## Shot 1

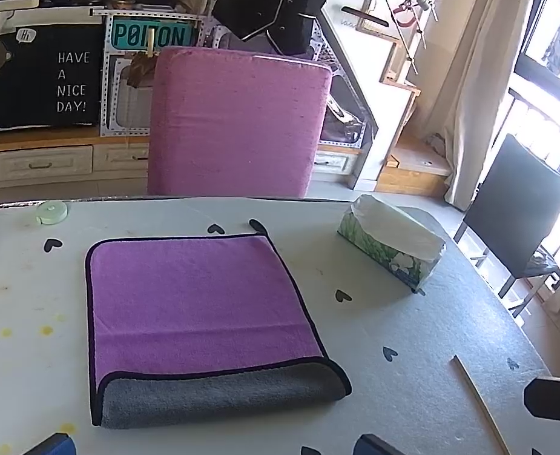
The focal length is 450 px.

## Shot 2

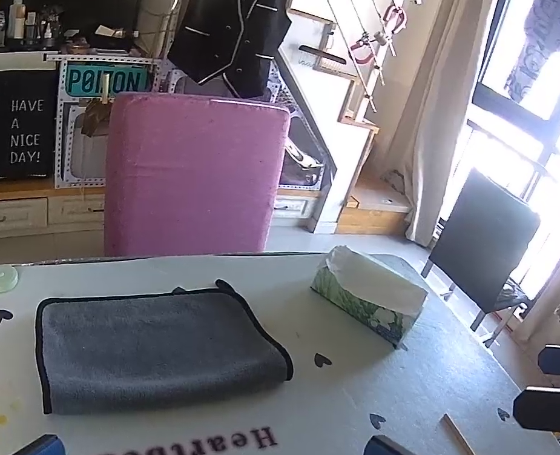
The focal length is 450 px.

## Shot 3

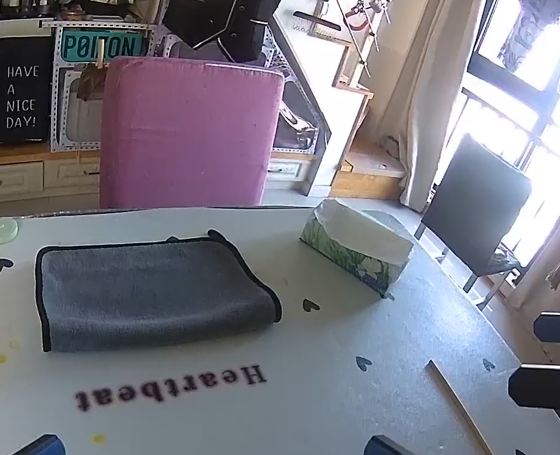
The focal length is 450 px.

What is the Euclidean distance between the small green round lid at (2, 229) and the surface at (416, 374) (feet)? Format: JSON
{"estimate_ft": 2.1}
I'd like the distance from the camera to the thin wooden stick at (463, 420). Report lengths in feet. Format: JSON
{"estimate_ft": 1.8}
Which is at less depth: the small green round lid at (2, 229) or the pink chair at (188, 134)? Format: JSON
{"estimate": "small green round lid"}
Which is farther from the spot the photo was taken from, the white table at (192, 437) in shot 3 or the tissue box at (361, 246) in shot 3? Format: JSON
{"estimate": "tissue box"}
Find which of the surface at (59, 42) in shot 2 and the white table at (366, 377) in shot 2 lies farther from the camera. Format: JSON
{"estimate": "surface at (59, 42) in shot 2"}
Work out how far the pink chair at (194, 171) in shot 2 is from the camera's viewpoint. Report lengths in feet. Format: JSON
{"estimate_ft": 5.9}
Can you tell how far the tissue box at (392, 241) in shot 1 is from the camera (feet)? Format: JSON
{"estimate_ft": 2.4}
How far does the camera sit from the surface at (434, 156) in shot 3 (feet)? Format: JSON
{"estimate_ft": 9.4}
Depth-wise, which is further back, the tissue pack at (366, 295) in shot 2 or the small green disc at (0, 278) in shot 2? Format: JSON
{"estimate": "tissue pack"}
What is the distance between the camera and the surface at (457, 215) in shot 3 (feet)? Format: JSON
{"estimate_ft": 5.8}
